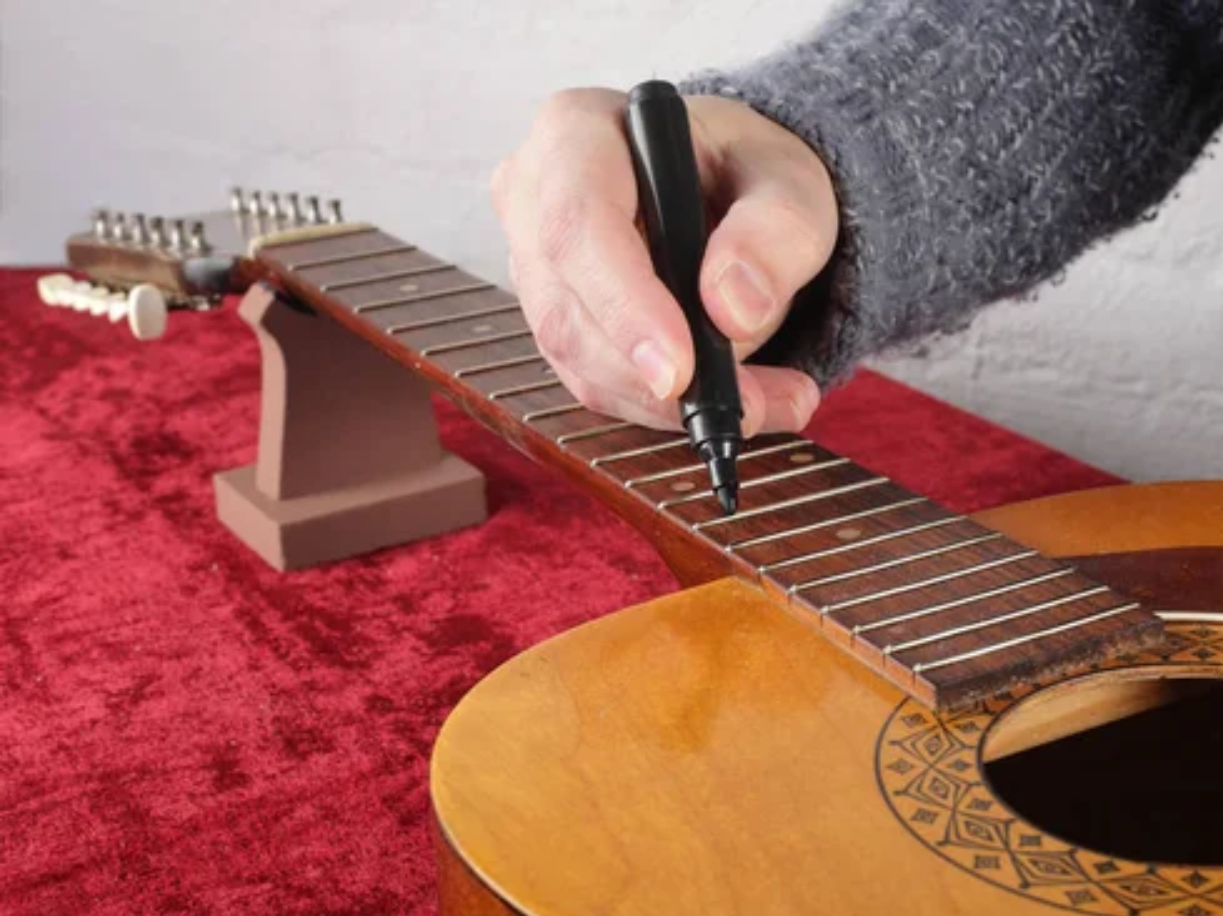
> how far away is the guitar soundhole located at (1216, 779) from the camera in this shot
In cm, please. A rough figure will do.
Approximately 69 centimetres.
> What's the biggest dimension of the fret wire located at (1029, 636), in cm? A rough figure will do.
Approximately 6 centimetres.
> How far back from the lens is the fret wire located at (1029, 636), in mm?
Approximately 656 millimetres.
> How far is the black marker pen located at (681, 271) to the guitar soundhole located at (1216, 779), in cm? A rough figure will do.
Approximately 20 centimetres.
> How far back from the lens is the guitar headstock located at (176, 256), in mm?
Approximately 940 millimetres.
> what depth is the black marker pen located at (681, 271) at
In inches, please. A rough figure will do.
Approximately 28 inches.
